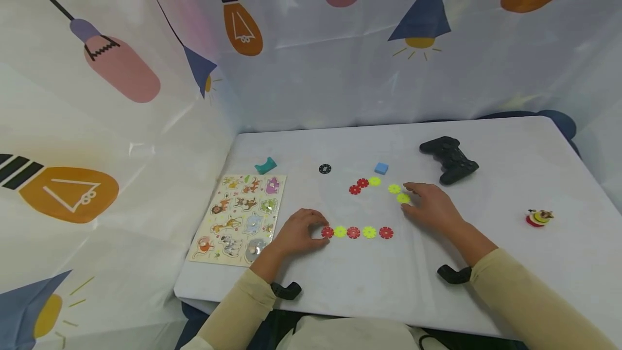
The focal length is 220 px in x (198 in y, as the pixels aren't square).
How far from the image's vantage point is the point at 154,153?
1.581 ft

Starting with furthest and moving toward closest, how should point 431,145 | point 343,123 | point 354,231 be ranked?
point 343,123, point 431,145, point 354,231

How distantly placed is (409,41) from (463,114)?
323 millimetres

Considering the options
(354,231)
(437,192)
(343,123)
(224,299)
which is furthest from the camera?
(343,123)

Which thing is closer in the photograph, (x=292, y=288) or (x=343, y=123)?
(x=292, y=288)

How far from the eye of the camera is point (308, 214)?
54.4 cm

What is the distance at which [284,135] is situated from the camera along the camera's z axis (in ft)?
2.707

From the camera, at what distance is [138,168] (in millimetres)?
457

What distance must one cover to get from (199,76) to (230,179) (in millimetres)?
335

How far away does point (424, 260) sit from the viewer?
48.8cm

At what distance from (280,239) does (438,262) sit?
34.4 centimetres

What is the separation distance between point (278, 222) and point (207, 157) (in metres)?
0.298

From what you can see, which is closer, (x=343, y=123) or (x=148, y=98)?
(x=148, y=98)

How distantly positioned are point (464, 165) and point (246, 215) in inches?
23.30

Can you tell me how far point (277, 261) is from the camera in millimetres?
477

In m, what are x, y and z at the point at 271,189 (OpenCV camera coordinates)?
(-0.119, 0.045, 0.674)

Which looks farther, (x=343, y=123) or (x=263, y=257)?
(x=343, y=123)

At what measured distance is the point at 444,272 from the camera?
1.449ft

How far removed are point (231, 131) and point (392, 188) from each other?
59.7 cm

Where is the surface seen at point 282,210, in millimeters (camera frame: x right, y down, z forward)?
(-80, 106, 625)

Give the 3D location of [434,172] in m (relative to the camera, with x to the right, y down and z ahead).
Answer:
(0.334, -0.010, 0.602)

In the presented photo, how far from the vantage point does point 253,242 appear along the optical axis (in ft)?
1.910

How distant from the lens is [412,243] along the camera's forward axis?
513mm
